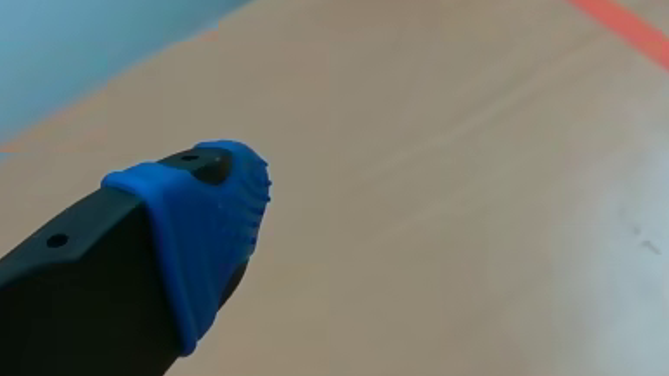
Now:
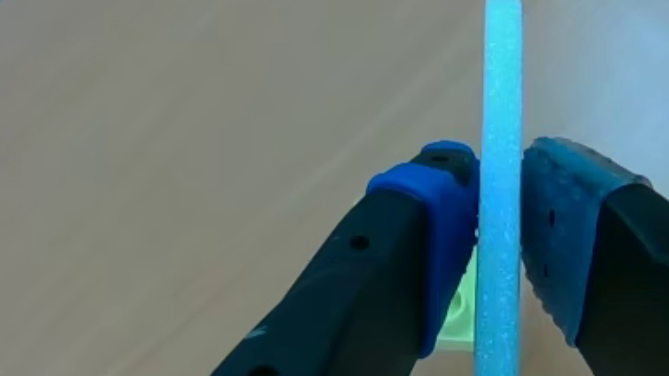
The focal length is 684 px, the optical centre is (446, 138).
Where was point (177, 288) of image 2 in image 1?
[304, 186]
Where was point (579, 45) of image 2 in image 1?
[577, 99]
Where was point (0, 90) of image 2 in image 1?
[203, 59]
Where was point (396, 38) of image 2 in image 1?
[471, 76]
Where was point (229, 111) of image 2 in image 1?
[357, 97]
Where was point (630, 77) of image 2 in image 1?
[600, 120]
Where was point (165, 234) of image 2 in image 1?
[302, 157]
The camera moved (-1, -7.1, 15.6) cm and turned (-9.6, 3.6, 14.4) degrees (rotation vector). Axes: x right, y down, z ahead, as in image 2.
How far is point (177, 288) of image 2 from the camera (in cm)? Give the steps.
In image 1: (304, 186)
Lens distortion: small
With the camera's turn undone = (304, 186) rotated by (9.6, -3.6, -14.4) degrees = (262, 112)
Parallax in y = 112 − 288 = -176 px
Pixels from centre = 112 − 138 = -26 px
Depth = (focal length × move down − pixels from centre × move ahead) / parallax = (684 × (-7.1) − (-26) × 15.6) / (-176) = (-4856.4 − (-405.6)) / (-176) = -4450.8 / (-176) = 25.3 cm
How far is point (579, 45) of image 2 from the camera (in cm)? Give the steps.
In image 1: (577, 99)
Lens distortion: small
With the camera's turn undone = (577, 99) rotated by (9.6, -3.6, -14.4) degrees = (508, -43)
Parallax in y = -43 − 45 = -88 px
Pixels from centre = -43 − 138 = -181 px
Depth = (focal length × move down − pixels from centre × move ahead) / parallax = (684 × (-7.1) − (-181) × 15.6) / (-88) = (-4856.4 − (-2823.6)) / (-88) = -2032.8 / (-88) = 23.1 cm
